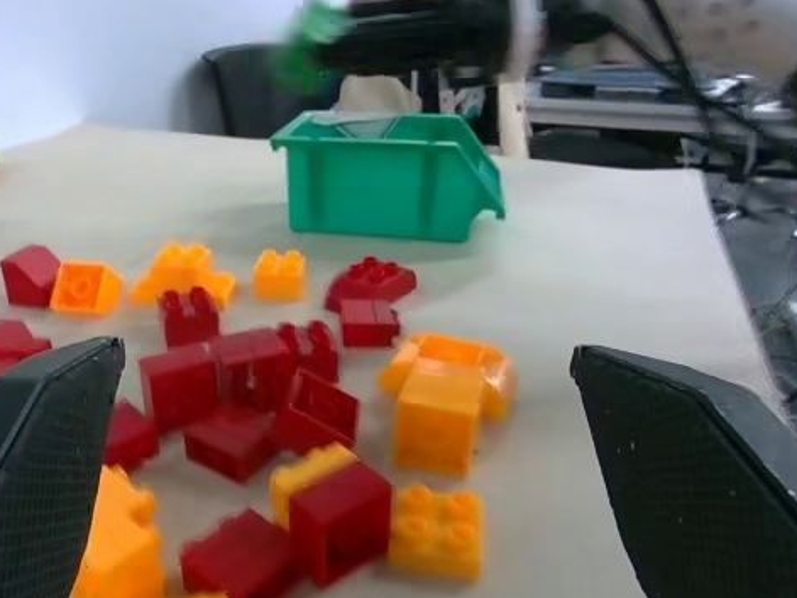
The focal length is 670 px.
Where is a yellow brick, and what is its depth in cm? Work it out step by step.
Position in the image: (440, 534)
Endpoints: (393, 525), (484, 538)
Size in the image = sqrt((484 - 393)^2 + (538 - 525)^2) = 92 px
Real size: about 3.3 cm
Depth = focal length * real size / size in the image = 670 * 3.3 / 92 = 24.0 cm
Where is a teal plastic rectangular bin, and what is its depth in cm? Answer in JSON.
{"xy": [417, 193], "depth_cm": 52.8}
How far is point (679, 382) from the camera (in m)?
0.078
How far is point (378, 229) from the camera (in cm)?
55.1
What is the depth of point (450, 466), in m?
0.282
